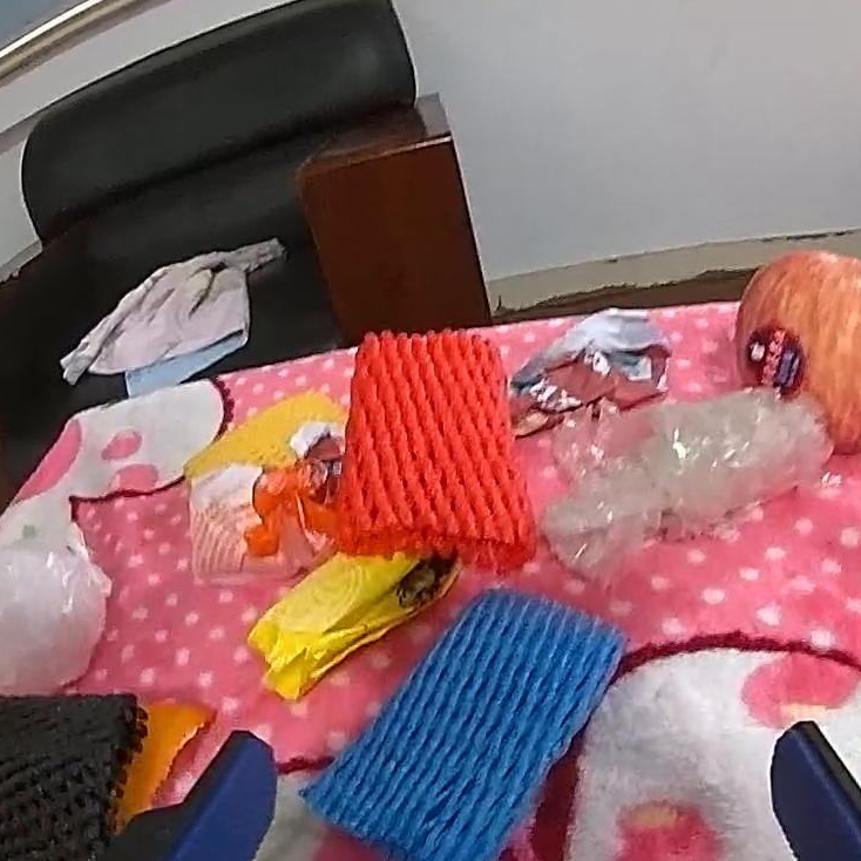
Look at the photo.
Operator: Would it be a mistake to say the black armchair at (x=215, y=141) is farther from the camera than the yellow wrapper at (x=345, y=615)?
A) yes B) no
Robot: B
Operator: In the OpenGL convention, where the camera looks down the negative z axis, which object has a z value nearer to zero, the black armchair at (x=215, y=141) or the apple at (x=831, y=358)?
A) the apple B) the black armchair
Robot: A
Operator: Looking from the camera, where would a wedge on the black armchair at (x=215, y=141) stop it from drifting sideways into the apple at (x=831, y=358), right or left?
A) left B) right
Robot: B
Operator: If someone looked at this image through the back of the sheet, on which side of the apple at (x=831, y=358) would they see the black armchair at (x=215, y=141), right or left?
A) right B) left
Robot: A
